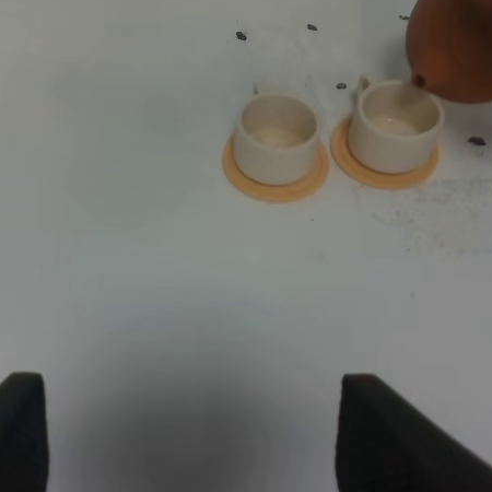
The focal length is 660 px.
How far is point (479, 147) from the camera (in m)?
0.47
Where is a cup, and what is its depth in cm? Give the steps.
Position in the image: (376, 144)
Endpoints: (386, 173), (405, 83)
Apparent size = sqrt((405 - 386)^2 + (173 - 83)^2) = 92 px
Real size ≈ 6.3 cm
Distance from the camera = focal length * real size / apparent size = 660 * 6.3 / 92 = 45.2 cm
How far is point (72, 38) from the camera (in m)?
0.54
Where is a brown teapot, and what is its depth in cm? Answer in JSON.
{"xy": [466, 21], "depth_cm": 38.4}
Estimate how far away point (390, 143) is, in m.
0.42
